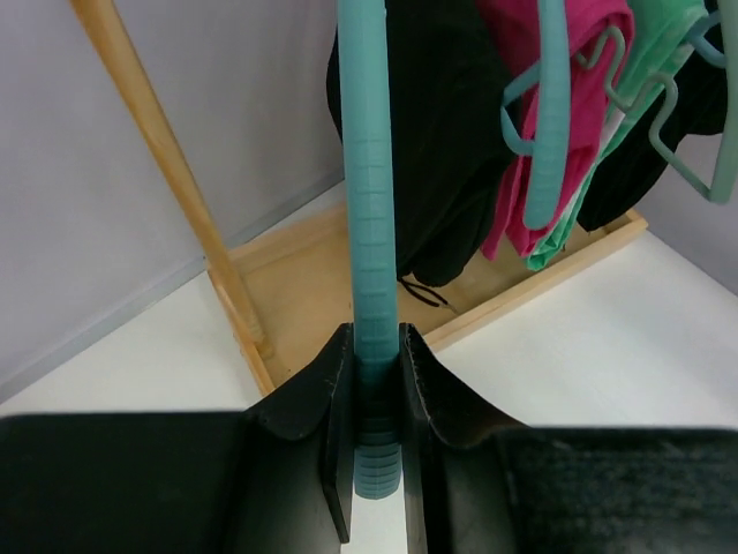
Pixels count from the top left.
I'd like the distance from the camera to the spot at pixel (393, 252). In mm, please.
108 millimeters, roughly.
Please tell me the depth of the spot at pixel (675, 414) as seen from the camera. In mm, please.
Looks like 559 millimeters.
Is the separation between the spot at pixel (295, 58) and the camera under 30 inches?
Yes.
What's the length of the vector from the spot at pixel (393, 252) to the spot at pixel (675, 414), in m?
I get 0.612 meters.
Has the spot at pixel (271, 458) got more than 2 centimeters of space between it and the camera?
Yes.
